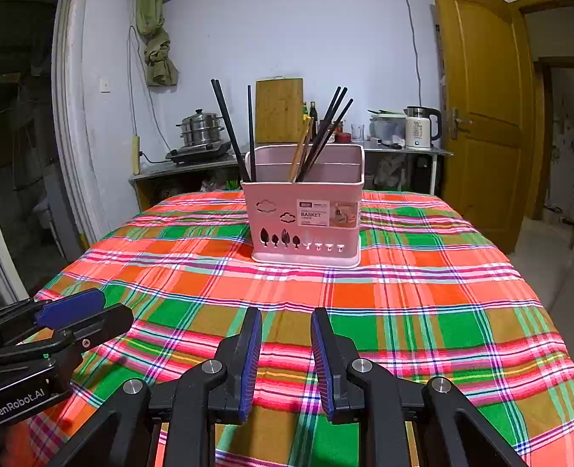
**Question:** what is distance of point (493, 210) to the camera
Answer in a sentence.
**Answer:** Point (493, 210) is at a depth of 136.7 cm.

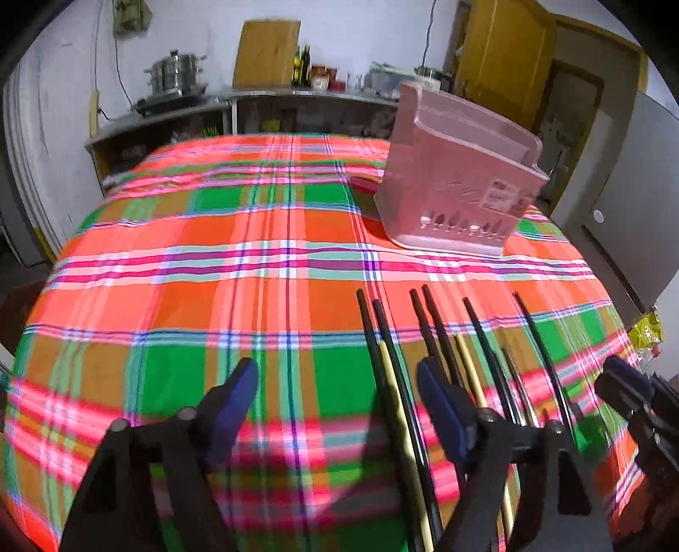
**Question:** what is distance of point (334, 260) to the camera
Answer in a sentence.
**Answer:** Point (334, 260) is at a depth of 20.0 cm.

